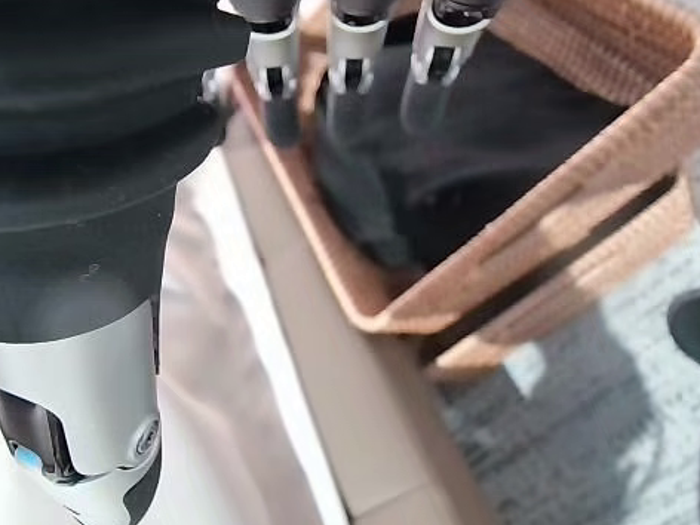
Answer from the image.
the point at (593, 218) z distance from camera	0.41 m
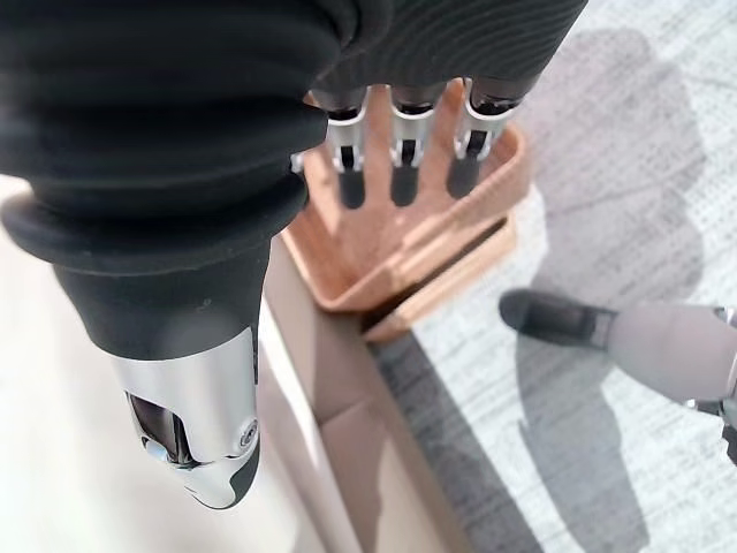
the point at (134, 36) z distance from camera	0.04 m
